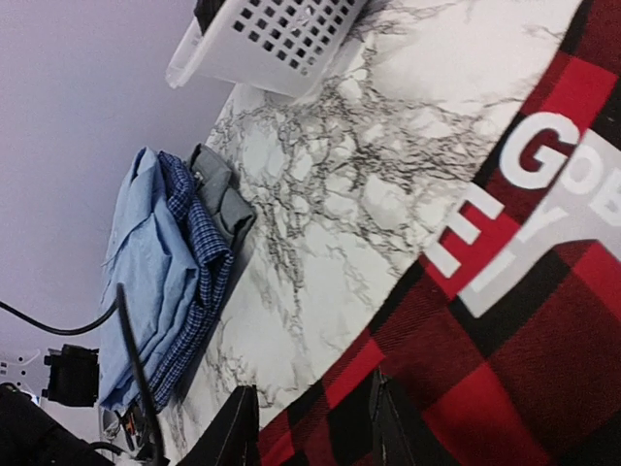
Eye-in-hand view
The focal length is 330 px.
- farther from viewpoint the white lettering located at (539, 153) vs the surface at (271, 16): the surface at (271, 16)
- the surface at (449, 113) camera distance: 153 millimeters
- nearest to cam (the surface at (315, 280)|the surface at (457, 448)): the surface at (457, 448)
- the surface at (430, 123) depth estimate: 162 millimeters
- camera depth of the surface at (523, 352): 88 millimeters
